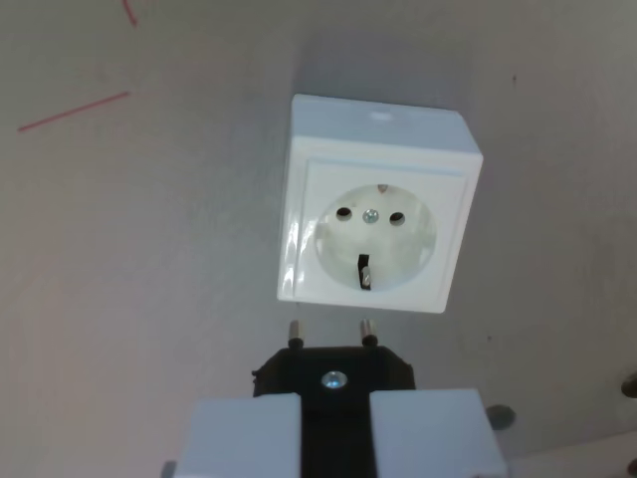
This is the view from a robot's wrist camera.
In camera coordinates, the surface at x=264, y=123 has a depth of 9.3 in.
The surface at x=525, y=436 sits 12.4 in from the camera.
Looking through the camera, the surface at x=471, y=53 is about 8.9 in away.
The estimated depth of the surface at x=347, y=333 from the camera is 11.2 in.
